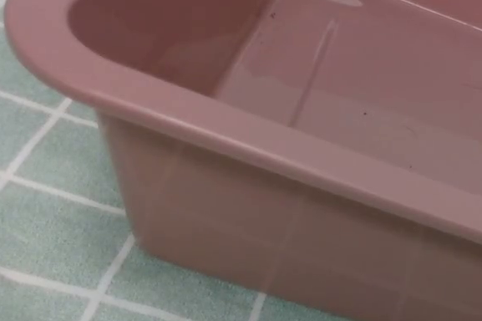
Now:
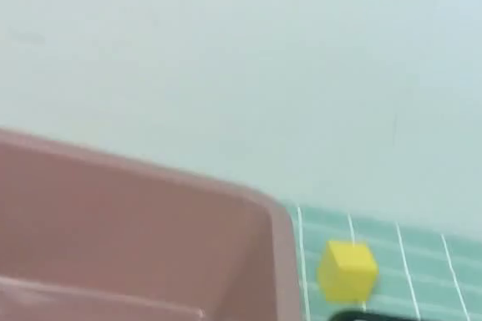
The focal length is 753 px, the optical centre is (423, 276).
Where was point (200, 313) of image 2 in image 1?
out of view
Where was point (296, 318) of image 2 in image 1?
out of view
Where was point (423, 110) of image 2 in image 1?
out of view
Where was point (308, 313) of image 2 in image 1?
out of view
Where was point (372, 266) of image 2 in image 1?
out of view
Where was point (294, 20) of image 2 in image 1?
out of view
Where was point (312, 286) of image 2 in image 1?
out of view
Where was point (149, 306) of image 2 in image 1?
out of view
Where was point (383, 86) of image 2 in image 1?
out of view
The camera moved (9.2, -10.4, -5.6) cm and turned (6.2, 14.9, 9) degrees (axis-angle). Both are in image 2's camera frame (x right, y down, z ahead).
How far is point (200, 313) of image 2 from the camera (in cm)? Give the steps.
Match in image 1: out of view, so can't triangulate
Estimated depth ≈ 51.7 cm
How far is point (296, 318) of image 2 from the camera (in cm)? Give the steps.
Match in image 1: out of view, so can't triangulate
Estimated depth ≈ 41.6 cm
